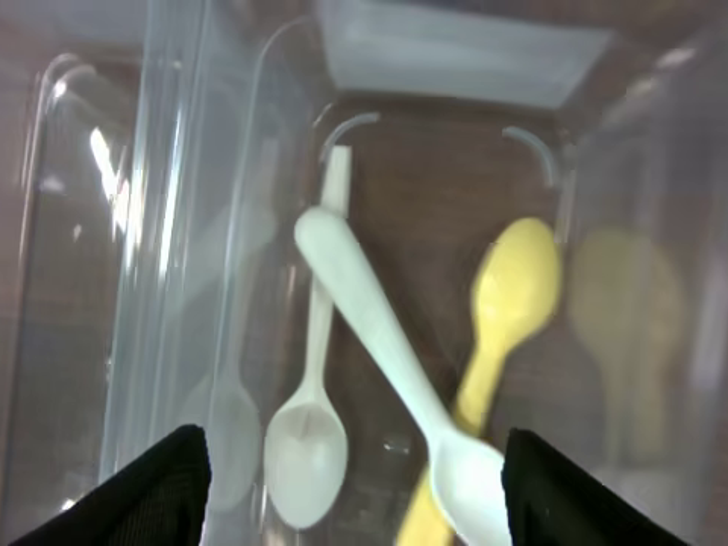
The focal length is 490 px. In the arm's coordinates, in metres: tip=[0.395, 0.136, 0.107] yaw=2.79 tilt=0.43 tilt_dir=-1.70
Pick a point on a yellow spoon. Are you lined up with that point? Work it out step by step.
Yellow spoon: pixel (519, 273)
Going straight down, the gripper lands at: (382, 357)
Gap right in the picture ≈ 0.054 m
Gap up in the picture ≈ 0.034 m
Picture right, in the arm's axes = (cos(yaw), sin(yaw)) = (cos(2.79), sin(2.79)) = (-0.939, 0.344)
Picture up, in the arm's axes = (-sin(yaw), cos(yaw)) = (-0.344, -0.939)
Move = gap right * picture right + gap up * picture up = 0.054 * (-0.939, 0.344) + 0.034 * (-0.344, -0.939) = (-0.062, -0.013) m
Goal = tip + move = (0.395, 0.136) + (-0.062, -0.013) = (0.333, 0.123) m
Distance to move = sqrt((-0.062)^2 + (-0.013)^2) = 0.063 m
Lined up (within 0.02 m)? 0.063 >= 0.02, so no
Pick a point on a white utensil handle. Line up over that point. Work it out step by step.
White utensil handle: pixel (326, 243)
Going straight down, the gripper lands at: (382, 357)
Gap right in the picture ≈ -0.022 m
Gap up in the picture ≈ 0.046 m
Picture right, in the arm's axes = (cos(yaw), sin(yaw)) = (cos(2.79), sin(2.79)) = (-0.939, 0.344)
Picture up, in the arm's axes = (-sin(yaw), cos(yaw)) = (-0.344, -0.939)
Move = gap right * picture right + gap up * picture up = -0.022 * (-0.939, 0.344) + 0.046 * (-0.344, -0.939) = (0.005, -0.051) m
Goal = tip + move = (0.395, 0.136) + (0.005, -0.051) = (0.400, 0.085) m
Distance to move = sqrt(0.005^2 + (-0.051)^2) = 0.051 m
Lined up before moving (within 0.02 m)? 0.051 >= 0.02, so no
